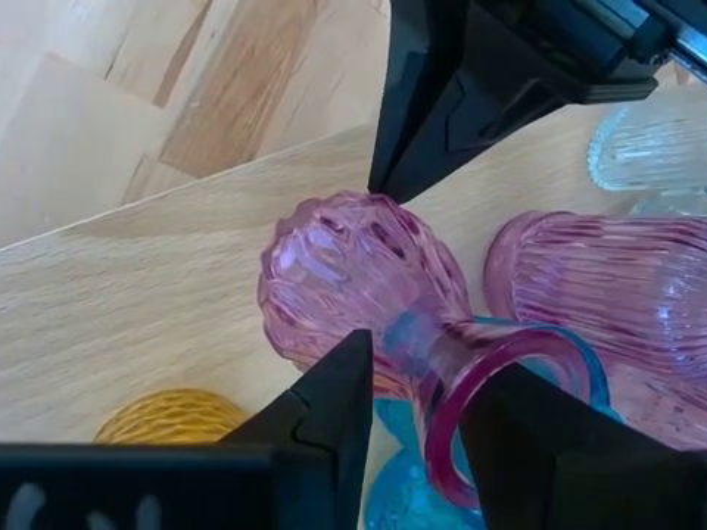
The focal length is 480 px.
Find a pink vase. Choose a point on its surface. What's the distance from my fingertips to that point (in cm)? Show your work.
Where the fingertips would meet: pixel (421, 352), depth ≈ 11.0 cm
Pink vase: pixel (673, 292), depth ≈ 16.4 cm
Forward = object depth − fingertip depth = 16.4 − 11.0 = 5.4 cm
Right of the fingertips ≈ 9.2 cm
Down from the fingertips ≈ -1.1 cm
Total distance = √(forward² + right² + down²) = √(5.4² + 9.2² + (-1.1)²) = 10.7 cm
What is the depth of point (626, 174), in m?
0.258
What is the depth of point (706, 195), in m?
0.230
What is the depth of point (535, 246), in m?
0.215
